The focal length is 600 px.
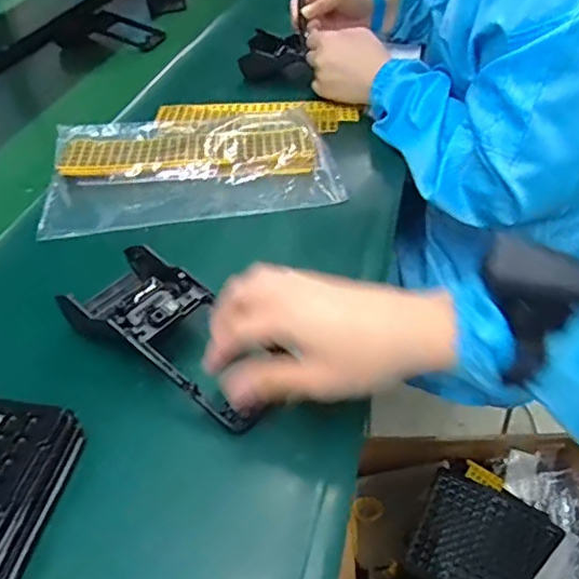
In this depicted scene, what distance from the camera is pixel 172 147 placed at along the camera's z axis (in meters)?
0.648

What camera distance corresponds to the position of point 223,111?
745mm

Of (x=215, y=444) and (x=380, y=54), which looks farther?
(x=380, y=54)

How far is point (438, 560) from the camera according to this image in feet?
2.732

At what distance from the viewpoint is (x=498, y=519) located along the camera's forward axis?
856 millimetres

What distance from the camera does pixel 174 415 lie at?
0.400 metres

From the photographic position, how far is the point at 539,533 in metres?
0.844

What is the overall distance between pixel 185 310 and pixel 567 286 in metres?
0.253

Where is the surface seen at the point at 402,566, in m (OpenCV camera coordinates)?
(0.156, 0.383, 0.829)

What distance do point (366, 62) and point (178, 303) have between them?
0.415m

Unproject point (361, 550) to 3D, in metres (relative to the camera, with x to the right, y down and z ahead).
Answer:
(0.106, 0.384, 0.883)

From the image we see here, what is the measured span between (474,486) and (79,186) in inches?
26.88

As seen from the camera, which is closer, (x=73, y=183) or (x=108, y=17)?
(x=73, y=183)

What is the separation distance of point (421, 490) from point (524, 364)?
68.4 centimetres

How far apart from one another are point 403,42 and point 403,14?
1.59 inches

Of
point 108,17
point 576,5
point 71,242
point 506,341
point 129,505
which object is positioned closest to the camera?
point 506,341

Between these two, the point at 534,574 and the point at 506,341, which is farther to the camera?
the point at 534,574

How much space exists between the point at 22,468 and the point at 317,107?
55.0 cm

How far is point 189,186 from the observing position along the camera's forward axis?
2.018ft

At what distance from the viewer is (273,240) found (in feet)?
1.875

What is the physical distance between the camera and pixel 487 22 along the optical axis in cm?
53.4

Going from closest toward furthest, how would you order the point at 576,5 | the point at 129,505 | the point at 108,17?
the point at 129,505 → the point at 576,5 → the point at 108,17

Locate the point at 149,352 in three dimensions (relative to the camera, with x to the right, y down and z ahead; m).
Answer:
(-0.094, 0.042, 0.404)
